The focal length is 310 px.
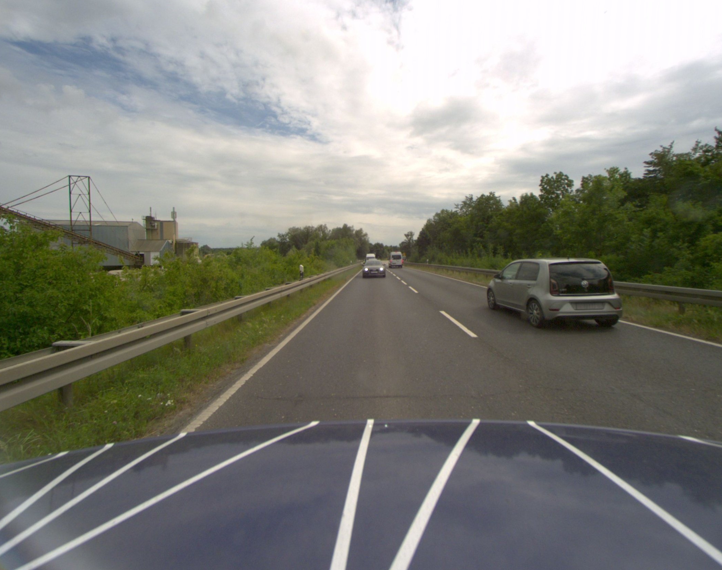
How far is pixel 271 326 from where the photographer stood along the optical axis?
23.9 ft

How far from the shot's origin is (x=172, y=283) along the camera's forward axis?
28.3 ft

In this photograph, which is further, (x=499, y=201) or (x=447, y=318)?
(x=499, y=201)

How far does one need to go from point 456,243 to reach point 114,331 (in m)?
48.2

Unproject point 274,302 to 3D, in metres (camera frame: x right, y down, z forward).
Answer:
(-2.24, 0.44, 8.33)

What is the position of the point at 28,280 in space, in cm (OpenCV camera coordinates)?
(-432, -7, 423)

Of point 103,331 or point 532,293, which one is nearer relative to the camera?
point 103,331

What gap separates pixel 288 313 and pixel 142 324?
3340 mm

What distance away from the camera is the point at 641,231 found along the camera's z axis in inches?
468

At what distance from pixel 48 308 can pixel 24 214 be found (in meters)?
63.5

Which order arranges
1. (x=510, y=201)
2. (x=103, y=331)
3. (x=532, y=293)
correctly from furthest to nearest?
(x=510, y=201)
(x=532, y=293)
(x=103, y=331)

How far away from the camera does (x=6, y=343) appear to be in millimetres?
4267

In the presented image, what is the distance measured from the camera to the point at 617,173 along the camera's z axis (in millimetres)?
25290

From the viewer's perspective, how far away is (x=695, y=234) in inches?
457

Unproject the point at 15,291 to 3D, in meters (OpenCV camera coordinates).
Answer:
(-4.41, 0.07, 4.17)

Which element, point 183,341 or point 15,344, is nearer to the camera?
point 183,341

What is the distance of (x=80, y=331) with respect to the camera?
524cm

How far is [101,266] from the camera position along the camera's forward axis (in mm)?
5739

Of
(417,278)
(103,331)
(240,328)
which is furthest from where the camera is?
(417,278)

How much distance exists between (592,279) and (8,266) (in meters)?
8.25

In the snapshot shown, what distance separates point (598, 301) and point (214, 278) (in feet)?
29.7

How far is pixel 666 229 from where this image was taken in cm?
1142

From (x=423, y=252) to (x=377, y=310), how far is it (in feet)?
157
